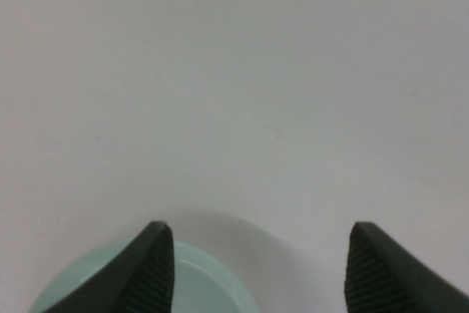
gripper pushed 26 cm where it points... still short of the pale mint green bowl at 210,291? No
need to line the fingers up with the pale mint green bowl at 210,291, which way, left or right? Left
